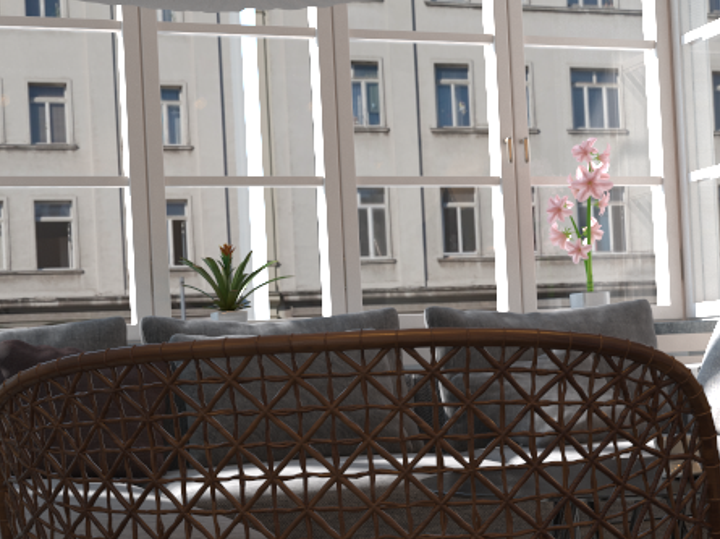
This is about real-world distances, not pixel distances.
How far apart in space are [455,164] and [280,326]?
5101 cm

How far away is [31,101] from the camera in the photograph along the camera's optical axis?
59.1 metres

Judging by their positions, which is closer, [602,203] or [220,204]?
[602,203]

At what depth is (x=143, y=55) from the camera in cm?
495

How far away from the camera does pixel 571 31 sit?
180ft

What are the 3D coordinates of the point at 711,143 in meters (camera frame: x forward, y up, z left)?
(31.11, 2.74, -7.65)

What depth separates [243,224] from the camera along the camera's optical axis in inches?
2295

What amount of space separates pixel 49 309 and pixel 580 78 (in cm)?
2311

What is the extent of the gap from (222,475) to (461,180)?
1.97 meters

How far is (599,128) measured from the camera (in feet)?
178

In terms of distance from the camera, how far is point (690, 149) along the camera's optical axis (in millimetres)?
18254

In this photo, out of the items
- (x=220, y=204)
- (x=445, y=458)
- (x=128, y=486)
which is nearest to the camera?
(x=128, y=486)

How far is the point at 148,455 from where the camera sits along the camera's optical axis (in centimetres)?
391

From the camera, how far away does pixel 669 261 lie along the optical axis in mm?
5531

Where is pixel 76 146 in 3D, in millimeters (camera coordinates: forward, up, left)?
(58941, 4953, 11467)

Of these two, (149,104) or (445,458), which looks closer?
(445,458)

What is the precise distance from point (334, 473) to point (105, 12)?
5976 cm

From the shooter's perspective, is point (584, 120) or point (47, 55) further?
point (47, 55)

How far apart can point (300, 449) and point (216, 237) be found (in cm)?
5748

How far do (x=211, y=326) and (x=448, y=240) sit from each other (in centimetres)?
5074

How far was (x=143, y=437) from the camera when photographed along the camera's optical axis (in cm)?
394

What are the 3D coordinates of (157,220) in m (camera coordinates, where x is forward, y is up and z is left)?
(4.92, 0.16, 0.69)

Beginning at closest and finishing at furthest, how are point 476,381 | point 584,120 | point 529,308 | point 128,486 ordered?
point 128,486, point 476,381, point 529,308, point 584,120
